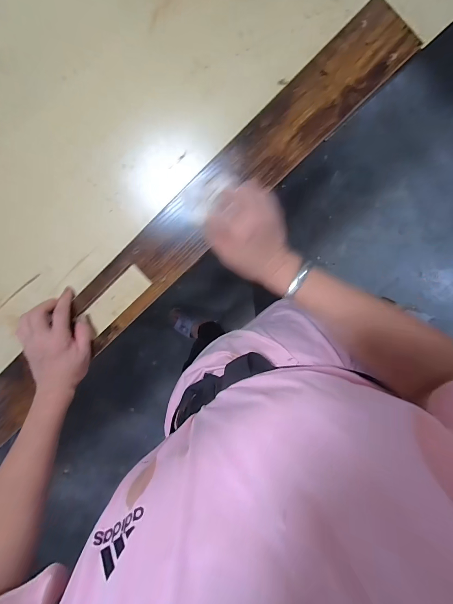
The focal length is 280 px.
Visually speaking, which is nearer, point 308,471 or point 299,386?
point 308,471

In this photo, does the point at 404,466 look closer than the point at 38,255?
Yes

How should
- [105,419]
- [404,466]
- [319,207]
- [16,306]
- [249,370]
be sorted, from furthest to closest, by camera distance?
[105,419]
[319,207]
[16,306]
[249,370]
[404,466]

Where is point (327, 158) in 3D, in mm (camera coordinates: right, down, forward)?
(406, -589, 1106)

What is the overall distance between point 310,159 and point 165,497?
1.199 m

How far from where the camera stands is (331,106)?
1.138 feet

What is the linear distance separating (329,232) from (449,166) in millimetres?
523

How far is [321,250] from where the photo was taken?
122.6 centimetres

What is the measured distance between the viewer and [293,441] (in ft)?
0.660

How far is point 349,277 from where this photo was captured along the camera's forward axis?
1249 millimetres

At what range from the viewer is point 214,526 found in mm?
192

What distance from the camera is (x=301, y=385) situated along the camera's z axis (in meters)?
0.257

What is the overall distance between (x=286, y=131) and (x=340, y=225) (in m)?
0.934

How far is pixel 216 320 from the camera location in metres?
1.270

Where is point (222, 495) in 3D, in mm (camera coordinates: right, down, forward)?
(-4, 122, 204)

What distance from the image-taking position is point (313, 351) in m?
0.382

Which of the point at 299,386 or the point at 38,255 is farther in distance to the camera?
the point at 38,255

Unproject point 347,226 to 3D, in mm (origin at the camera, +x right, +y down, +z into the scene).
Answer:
(504, -333, 1198)

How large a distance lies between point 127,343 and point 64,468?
1.810 ft

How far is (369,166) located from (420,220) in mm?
320

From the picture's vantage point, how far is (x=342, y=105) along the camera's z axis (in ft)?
1.133

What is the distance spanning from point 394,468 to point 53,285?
45.6 centimetres

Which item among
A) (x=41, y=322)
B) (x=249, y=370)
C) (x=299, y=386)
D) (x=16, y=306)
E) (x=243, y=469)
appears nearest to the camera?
(x=243, y=469)
